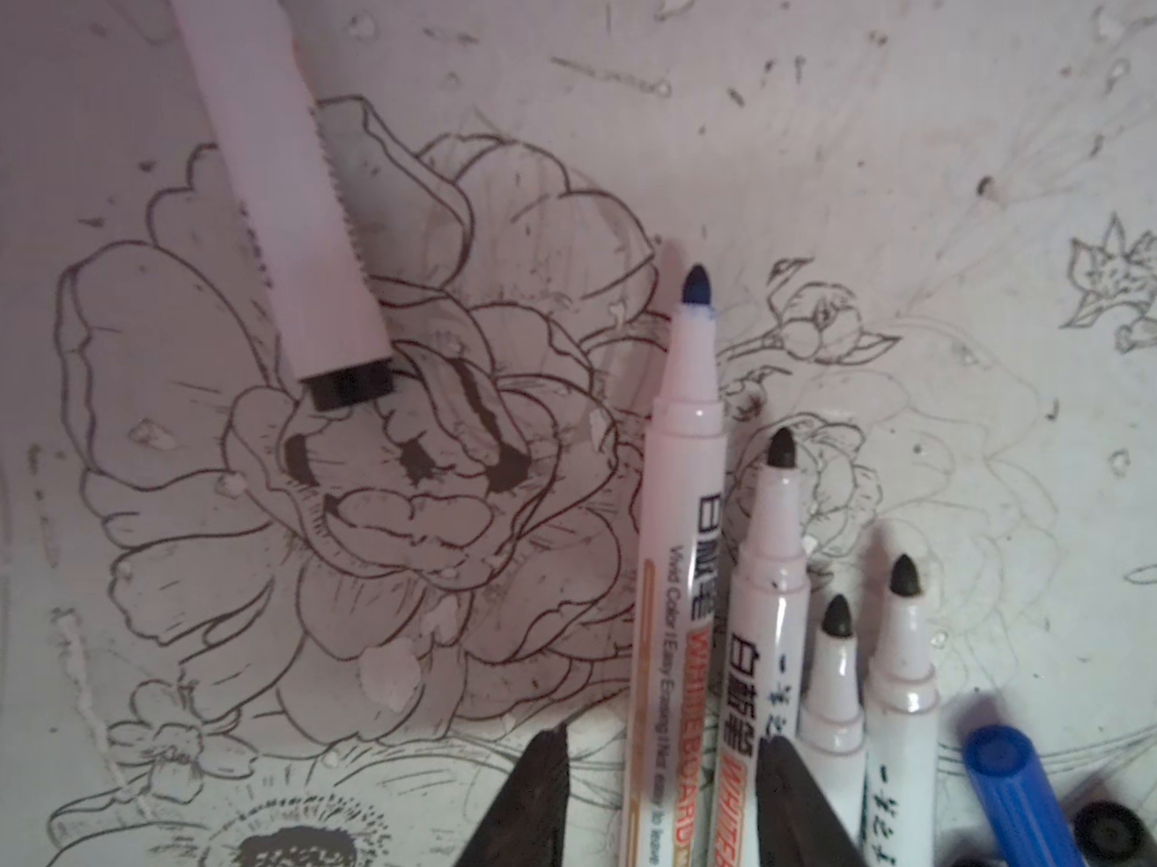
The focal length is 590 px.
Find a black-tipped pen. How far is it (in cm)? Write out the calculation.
Pixel: (762, 630)
Edge pixels: (723, 697), (797, 705)
Size in the image = sqrt((797 - 723)^2 + (705 - 697)^2) = 74 px
True size ≈ 1.3 cm
Distance = focal length * true size / size in the image = 590 * 1.3 / 74 = 10.4 cm
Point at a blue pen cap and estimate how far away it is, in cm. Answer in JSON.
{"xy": [1029, 821], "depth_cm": 11.1}
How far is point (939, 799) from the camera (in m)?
0.12
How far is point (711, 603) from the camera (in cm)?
10.3
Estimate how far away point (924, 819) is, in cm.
11.0
